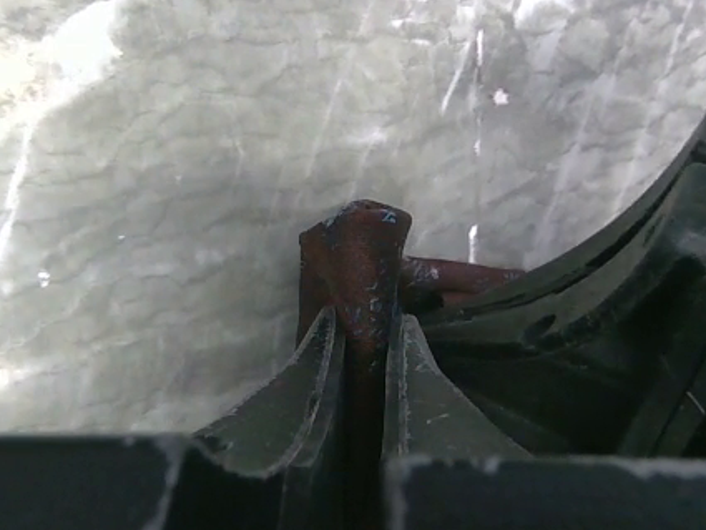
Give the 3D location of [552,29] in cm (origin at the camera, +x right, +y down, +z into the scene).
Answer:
(6.7, -8.0, 21.3)

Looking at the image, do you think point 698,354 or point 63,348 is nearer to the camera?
point 698,354

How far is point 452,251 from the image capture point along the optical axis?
0.685ft

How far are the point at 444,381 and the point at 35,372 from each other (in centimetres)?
11.3

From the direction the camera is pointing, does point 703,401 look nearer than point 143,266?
Yes

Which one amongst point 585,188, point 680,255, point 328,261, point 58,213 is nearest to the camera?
point 680,255

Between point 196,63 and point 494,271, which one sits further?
point 494,271

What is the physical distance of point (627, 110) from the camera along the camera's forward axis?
0.756 feet

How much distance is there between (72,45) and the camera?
0.159 metres

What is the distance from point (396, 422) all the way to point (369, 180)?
4.64 inches

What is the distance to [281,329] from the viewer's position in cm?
19.0

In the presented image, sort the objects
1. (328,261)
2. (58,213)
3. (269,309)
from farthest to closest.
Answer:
(269,309) → (58,213) → (328,261)

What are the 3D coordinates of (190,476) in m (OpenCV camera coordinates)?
(-0.009, 0.011, 0.035)

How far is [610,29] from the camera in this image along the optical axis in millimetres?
223

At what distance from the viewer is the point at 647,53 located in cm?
23.1

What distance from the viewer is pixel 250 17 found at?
17.4 centimetres

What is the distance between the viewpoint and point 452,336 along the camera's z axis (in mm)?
150

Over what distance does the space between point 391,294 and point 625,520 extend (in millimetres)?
100

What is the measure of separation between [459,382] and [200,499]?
0.396 ft

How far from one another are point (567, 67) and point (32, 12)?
0.161 meters

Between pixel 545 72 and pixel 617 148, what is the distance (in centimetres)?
4.3

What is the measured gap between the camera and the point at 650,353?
104 mm

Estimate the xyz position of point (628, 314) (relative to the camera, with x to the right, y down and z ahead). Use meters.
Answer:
(0.044, 0.008, 0.101)
